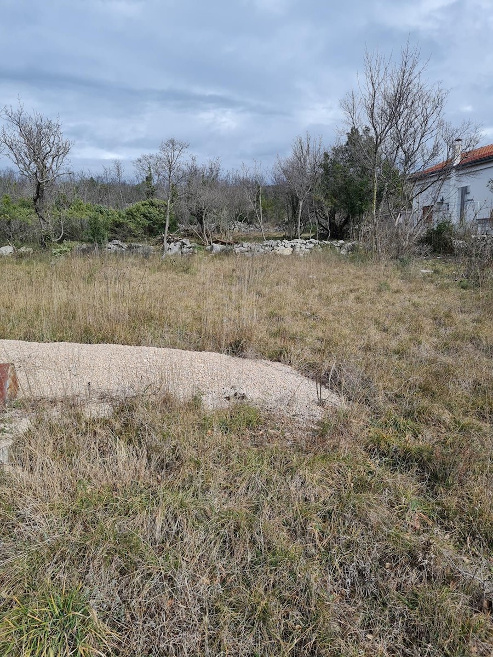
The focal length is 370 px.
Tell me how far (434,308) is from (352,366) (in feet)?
10.4

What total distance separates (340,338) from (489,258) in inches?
263

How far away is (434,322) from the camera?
204 inches

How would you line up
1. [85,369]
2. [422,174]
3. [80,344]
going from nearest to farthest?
[85,369] < [80,344] < [422,174]

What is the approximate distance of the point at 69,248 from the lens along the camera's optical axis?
10.4 m

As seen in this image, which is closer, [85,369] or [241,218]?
[85,369]

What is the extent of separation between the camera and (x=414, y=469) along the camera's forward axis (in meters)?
2.17

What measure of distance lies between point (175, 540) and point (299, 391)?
164cm

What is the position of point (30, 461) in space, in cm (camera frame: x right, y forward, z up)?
(-121, 206, -74)

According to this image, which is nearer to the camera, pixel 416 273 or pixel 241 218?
pixel 416 273

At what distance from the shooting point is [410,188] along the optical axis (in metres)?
11.9

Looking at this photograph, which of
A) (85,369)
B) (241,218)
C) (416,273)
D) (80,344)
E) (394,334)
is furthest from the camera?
(241,218)

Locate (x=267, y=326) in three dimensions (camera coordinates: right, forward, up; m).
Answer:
(0.27, 4.66, 0.03)

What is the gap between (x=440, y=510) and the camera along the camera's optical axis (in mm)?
1909

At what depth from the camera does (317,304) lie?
610cm

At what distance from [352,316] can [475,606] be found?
4.22m

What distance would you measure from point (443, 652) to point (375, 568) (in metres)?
0.33

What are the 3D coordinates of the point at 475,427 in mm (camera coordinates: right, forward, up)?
(1605, 2580, -698)

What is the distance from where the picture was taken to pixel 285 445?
2320 mm

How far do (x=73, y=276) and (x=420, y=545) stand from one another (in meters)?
5.97

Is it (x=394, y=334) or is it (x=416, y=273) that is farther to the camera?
(x=416, y=273)

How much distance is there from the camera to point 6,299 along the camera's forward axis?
484 centimetres

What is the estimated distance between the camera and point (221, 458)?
2150 millimetres
